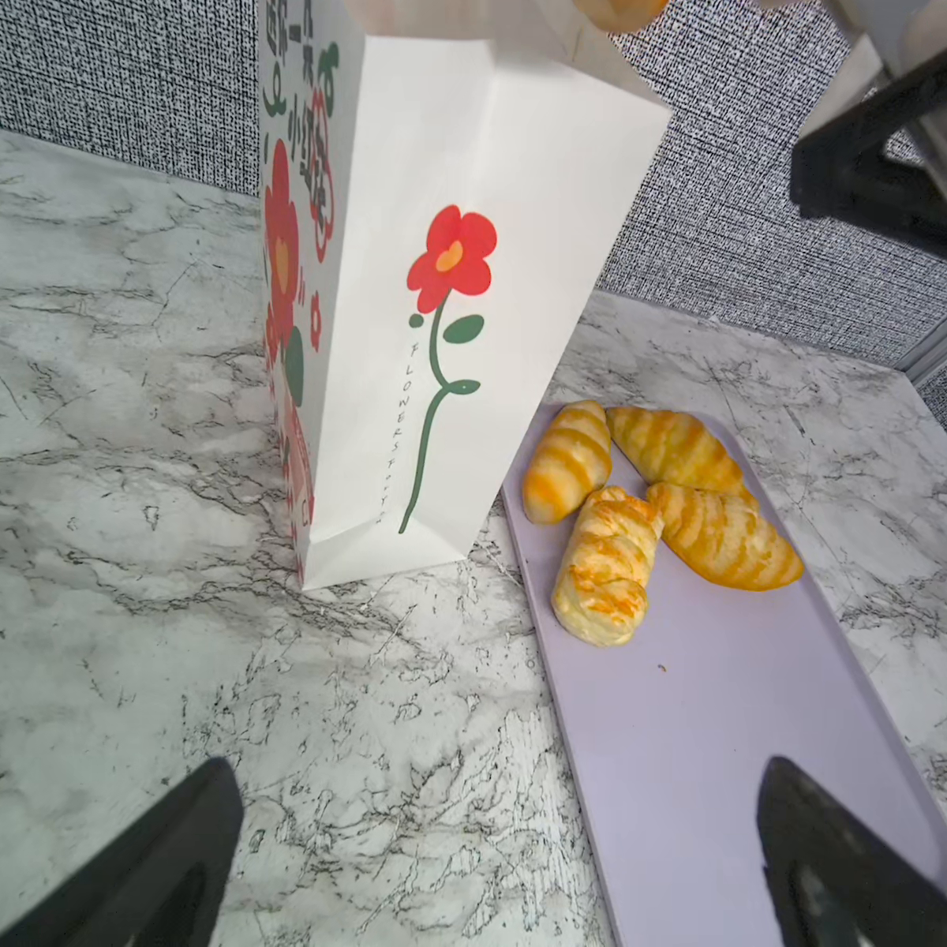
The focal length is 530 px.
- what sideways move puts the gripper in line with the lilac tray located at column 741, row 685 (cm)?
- 18.2 centimeters right
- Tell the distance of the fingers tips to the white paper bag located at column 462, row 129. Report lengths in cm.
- 15.6 centimeters
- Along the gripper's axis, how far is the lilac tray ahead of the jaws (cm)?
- 21.8 centimeters
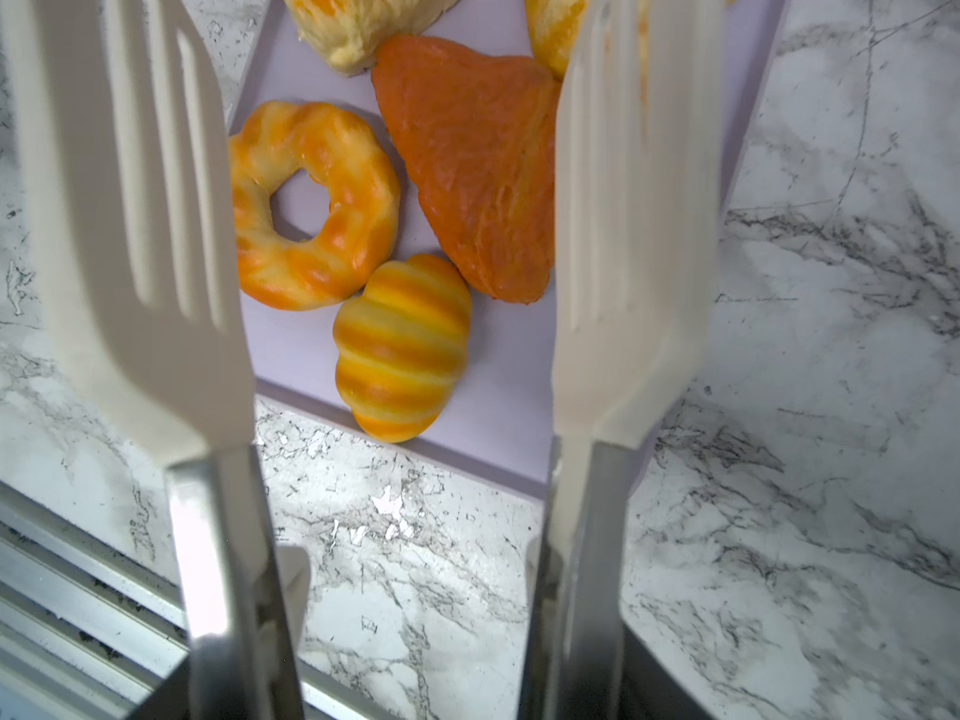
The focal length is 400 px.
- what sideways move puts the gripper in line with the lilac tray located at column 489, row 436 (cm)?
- 3.9 centimeters right
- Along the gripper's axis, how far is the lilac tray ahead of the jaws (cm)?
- 11.7 centimeters
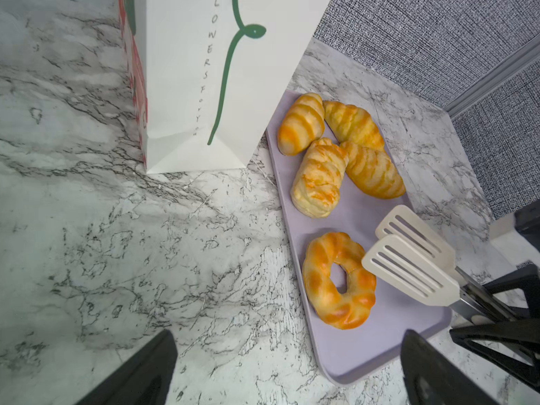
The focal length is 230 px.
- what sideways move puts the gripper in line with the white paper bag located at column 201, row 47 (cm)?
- 5.2 centimeters left
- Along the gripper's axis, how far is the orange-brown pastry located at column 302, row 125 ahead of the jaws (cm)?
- 27.4 centimeters
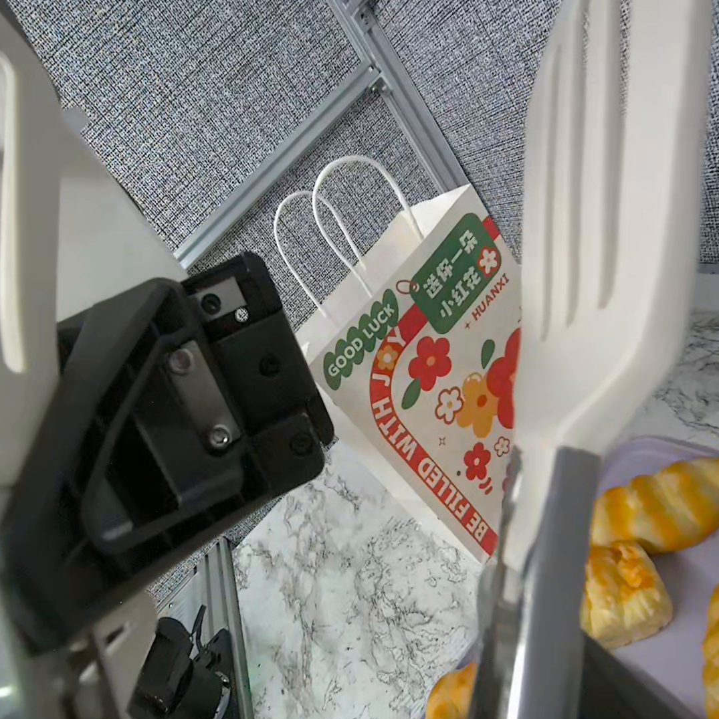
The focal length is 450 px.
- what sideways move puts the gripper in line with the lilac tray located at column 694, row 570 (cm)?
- 26.4 centimeters right
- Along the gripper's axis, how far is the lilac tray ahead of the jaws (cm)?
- 17.2 centimeters
